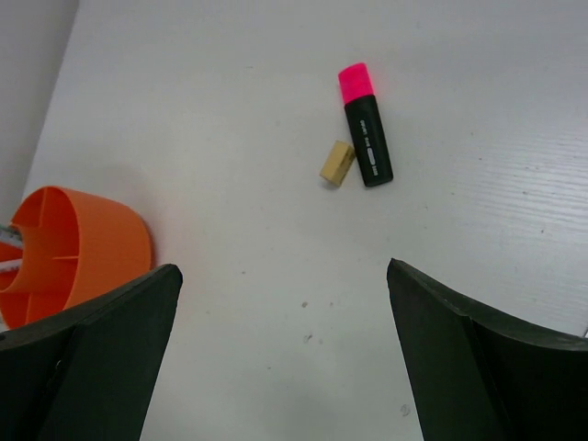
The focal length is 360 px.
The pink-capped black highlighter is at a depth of 291 millimeters.
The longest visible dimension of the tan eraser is 35 millimeters.
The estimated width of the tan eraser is 21 millimeters.
